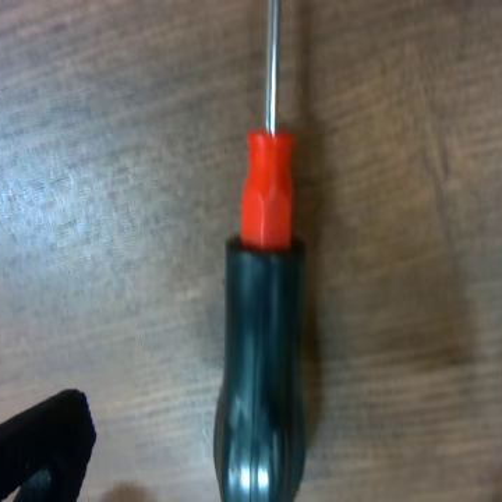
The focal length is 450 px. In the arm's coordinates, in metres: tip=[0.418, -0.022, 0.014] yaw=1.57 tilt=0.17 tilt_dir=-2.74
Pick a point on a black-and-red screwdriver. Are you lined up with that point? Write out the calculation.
Black-and-red screwdriver: pixel (260, 420)
Going straight down, the gripper lands at: (315, 360)
Offset right in the image ≈ -0.012 m
Offset up in the image ≈ -0.006 m
Image right, in the arm's axes = (cos(yaw), sin(yaw)) = (cos(1.57), sin(1.57)) = (0.001, 1.000)
Image up, in the arm's axes = (-sin(yaw), cos(yaw)) = (-1.000, 0.001)
Move = offset right × image right + offset up × image up = -0.012 × (0.001, 1.000) + (-0.006) × (-1.000, 0.001) = (0.006, -0.012) m
Goal = tip + move = (0.418, -0.022) + (0.006, -0.012) = (0.424, -0.034) m
Length of the move = √(0.006² + (-0.012)²) = 0.013 m
Lined up (within 0.02 m)? 0.013 < 0.02, so yes
